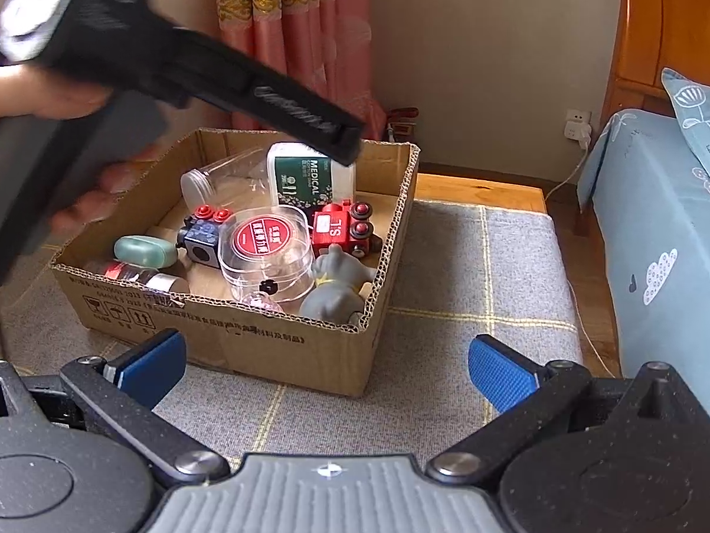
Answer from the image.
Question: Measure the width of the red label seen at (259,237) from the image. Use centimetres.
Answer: 4.7 centimetres

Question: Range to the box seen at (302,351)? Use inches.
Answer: 10.7 inches

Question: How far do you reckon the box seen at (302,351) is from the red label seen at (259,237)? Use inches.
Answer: 4.5 inches

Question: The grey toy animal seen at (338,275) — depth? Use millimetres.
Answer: 314 millimetres

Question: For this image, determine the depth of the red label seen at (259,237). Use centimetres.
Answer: 35.1 centimetres

